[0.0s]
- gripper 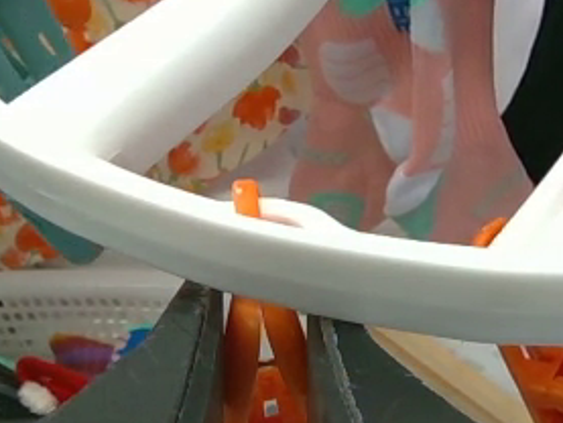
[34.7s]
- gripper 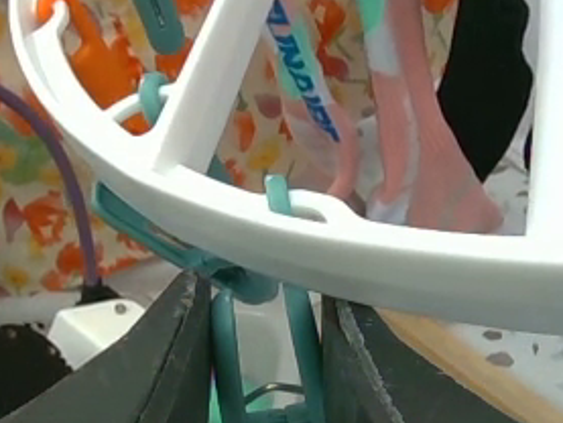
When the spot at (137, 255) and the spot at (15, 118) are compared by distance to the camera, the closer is the spot at (15, 118).
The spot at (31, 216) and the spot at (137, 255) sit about 90 millimetres from each other.
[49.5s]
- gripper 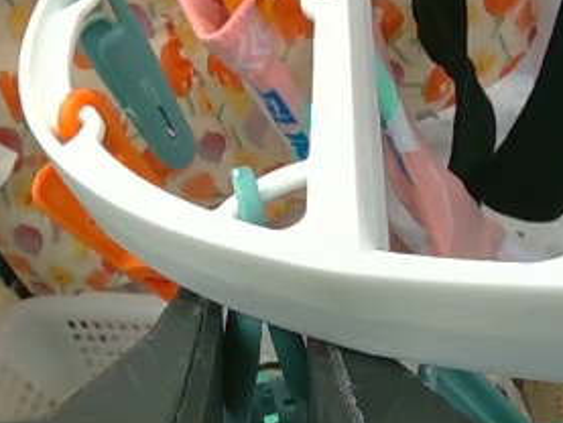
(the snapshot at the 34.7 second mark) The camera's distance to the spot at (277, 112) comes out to 567 millimetres.
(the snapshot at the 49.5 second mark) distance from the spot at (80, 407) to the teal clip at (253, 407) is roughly 51 millimetres
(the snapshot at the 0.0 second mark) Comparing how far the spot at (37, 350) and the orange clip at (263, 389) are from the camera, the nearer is the orange clip at (263, 389).
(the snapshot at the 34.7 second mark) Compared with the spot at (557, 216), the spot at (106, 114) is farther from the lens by 56 millimetres.
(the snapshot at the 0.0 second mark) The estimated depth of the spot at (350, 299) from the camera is 113 millimetres.
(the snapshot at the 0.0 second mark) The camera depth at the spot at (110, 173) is 124 millimetres.
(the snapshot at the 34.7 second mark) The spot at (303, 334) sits 127 millimetres from the camera.
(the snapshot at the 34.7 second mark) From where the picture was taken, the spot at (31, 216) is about 549 millimetres away.
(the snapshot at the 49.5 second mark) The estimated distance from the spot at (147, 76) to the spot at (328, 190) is 123 millimetres.
